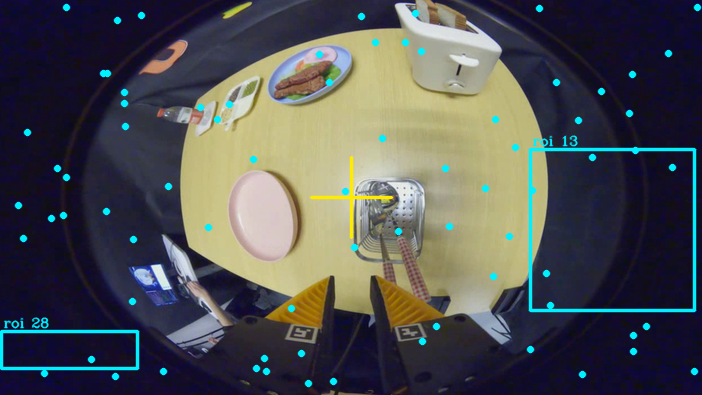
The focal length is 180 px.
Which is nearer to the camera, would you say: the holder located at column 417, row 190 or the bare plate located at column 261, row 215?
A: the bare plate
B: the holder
B
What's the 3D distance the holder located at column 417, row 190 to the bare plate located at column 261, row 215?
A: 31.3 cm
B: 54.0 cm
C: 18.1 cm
A
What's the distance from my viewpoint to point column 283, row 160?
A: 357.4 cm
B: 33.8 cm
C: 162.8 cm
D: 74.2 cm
B
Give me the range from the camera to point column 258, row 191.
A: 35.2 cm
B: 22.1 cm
A
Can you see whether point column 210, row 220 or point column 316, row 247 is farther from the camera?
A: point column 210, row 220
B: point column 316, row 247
A
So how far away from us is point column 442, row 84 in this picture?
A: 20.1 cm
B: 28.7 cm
A
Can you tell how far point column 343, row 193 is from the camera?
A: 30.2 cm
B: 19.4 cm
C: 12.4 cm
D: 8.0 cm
A
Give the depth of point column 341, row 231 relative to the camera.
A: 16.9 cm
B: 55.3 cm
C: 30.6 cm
C
